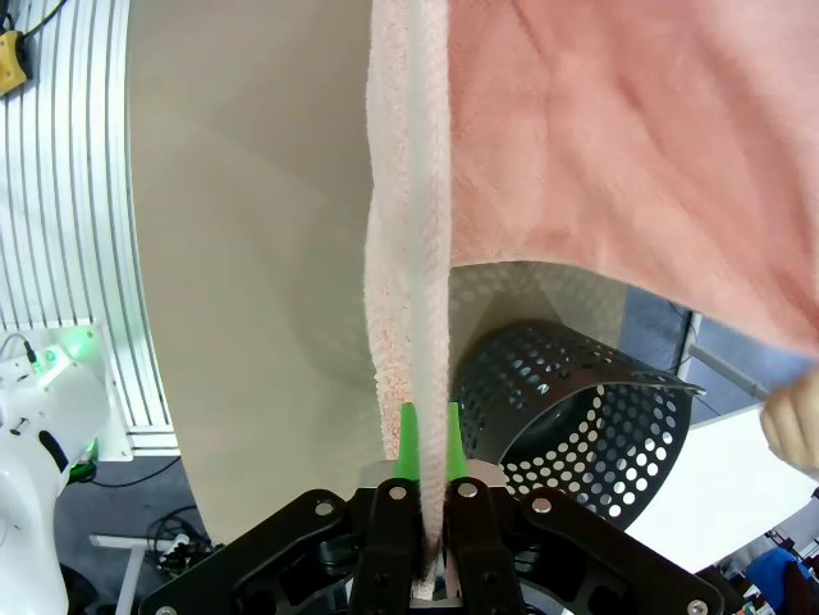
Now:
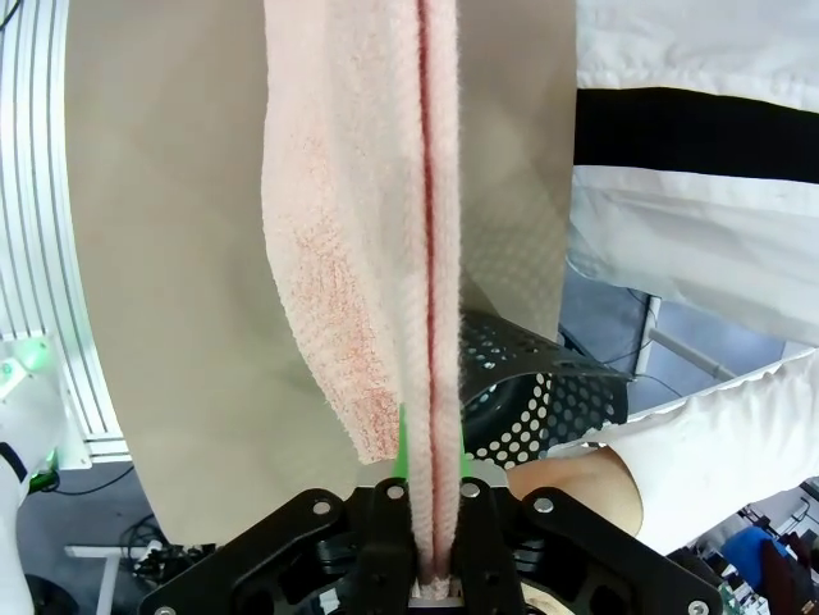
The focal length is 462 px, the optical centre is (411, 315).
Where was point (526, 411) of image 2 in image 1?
[584, 422]
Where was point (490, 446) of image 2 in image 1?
[547, 455]
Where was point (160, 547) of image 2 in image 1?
[187, 541]
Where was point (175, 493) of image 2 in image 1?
[223, 491]
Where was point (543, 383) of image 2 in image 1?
[603, 394]
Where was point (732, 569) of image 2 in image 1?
[755, 590]
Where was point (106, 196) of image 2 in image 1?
[171, 184]
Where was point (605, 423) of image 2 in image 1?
[665, 435]
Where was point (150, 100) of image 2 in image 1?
[221, 89]
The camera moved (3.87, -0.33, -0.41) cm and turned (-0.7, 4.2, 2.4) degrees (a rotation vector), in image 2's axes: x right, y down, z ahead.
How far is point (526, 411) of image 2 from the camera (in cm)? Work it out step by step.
In image 1: (584, 422)
Lens distortion: too large to triangulate
Depth by eye ≈ 60.9 cm
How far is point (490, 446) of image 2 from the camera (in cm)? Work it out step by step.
In image 1: (547, 455)
Lens distortion: too large to triangulate
Depth by eye ≈ 61.4 cm
